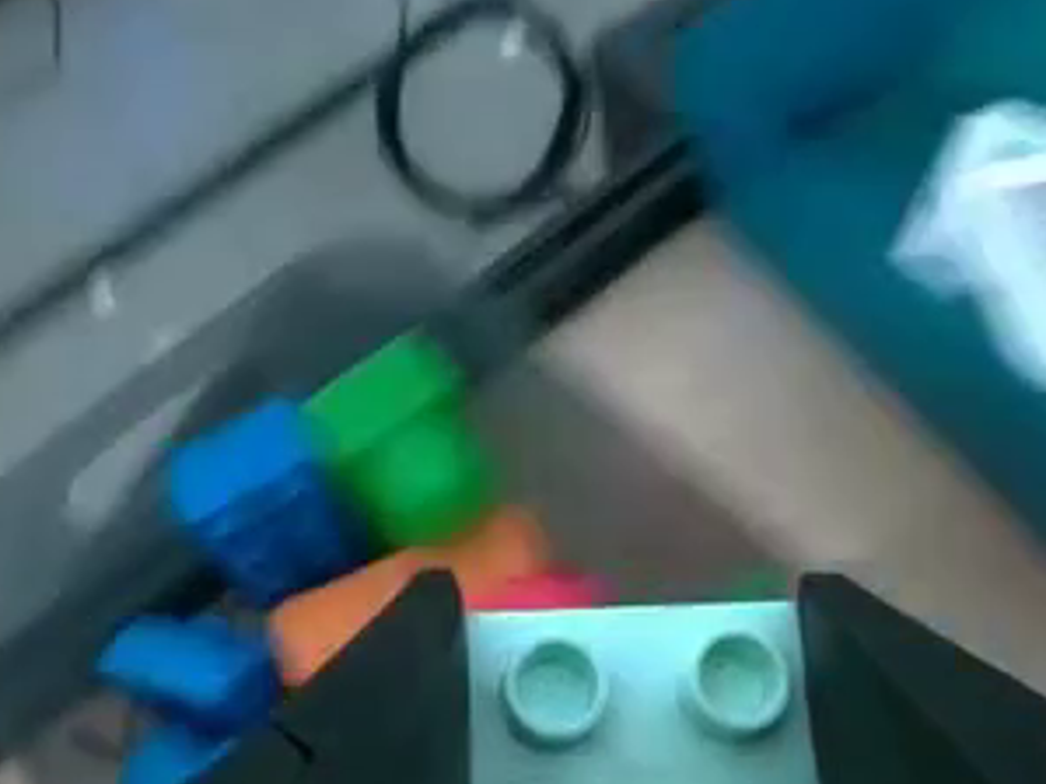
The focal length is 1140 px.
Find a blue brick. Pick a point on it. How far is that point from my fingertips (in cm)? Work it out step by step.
Where the fingertips would meet: pixel (622, 617), depth ≈ 11.0 cm
Blue brick: pixel (194, 666), depth ≈ 24.5 cm
Ahead = object depth - fingertip depth = 24.5 - 11.0 = 13.5 cm
Right of the fingertips ≈ -8.0 cm
Down from the fingertips ≈ 3.5 cm
Total distance = √(ahead² + right² + down²) = √(13.5² + (-8.0)² + 3.5²) = 16.1 cm
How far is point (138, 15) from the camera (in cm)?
201.6
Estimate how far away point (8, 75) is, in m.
1.983
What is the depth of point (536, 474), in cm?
27.3
